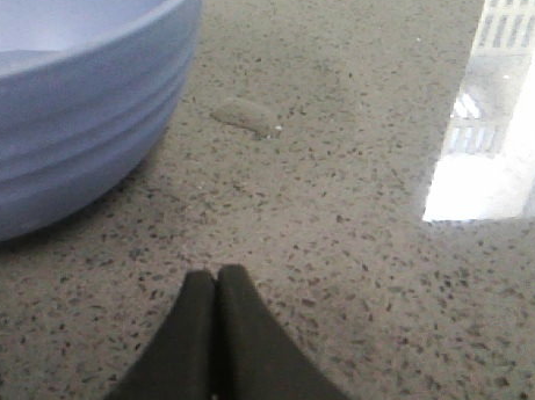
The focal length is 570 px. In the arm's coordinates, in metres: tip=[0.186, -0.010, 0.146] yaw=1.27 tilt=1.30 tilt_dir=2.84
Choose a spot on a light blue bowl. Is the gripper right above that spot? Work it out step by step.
Light blue bowl: at (20, 29)
Where the gripper would land: (227, 391)
Offset right in the image ≈ -0.080 m
Offset up in the image ≈ 0.149 m
Image right, in the arm's axes = (cos(yaw), sin(yaw)) = (cos(1.27), sin(1.27)) = (0.296, 0.955)
Image up, in the arm's axes = (-sin(yaw), cos(yaw)) = (-0.955, 0.296)
Move = offset right × image right + offset up × image up = -0.080 × (0.296, 0.955) + 0.149 × (-0.955, 0.296) = (-0.166, -0.032) m
Goal = tip + move = (0.186, -0.010) + (-0.166, -0.032) = (0.020, -0.042) m
Distance to move = √((-0.166)² + (-0.032)²) = 0.169 m
Lined up (within 0.02 m)? 0.169 ≥ 0.02, so no
